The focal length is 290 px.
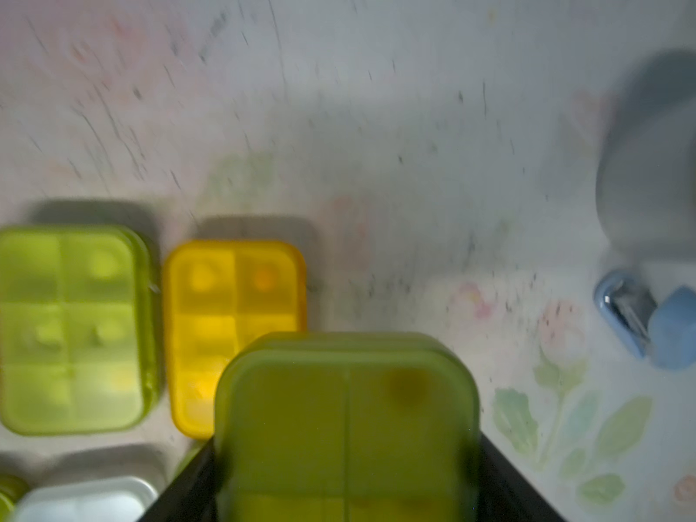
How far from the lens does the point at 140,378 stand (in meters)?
0.143

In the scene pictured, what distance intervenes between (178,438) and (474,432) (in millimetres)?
173

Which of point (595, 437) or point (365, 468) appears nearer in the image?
point (365, 468)

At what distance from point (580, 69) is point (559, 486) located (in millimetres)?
263

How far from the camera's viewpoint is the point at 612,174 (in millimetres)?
200

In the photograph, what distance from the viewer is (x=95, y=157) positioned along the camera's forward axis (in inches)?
6.08

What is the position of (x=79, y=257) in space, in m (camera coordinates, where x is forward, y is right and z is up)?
(0.137, -0.130, 0.001)

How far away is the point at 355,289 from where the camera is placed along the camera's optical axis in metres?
0.180

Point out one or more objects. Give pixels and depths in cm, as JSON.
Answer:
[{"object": "closed yellow-green pillbox", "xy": [346, 420], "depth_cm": 7.0}, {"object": "closed orange pillbox", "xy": [205, 326], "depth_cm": 14.6}, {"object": "tape roll", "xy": [676, 180], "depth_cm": 17.8}, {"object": "blue clip", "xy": [657, 326], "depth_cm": 17.5}]

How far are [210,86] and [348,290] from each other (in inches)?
5.21

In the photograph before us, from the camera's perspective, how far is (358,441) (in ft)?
0.230

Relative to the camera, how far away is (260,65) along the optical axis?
165mm

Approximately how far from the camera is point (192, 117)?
16.1 centimetres

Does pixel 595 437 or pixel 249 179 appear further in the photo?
pixel 595 437

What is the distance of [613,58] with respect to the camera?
0.644 ft

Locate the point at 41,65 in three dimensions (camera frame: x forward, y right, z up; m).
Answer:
(0.149, -0.159, 0.094)

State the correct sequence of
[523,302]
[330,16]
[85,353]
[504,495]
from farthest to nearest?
1. [523,302]
2. [330,16]
3. [85,353]
4. [504,495]

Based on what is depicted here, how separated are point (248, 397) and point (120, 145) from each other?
0.521 ft
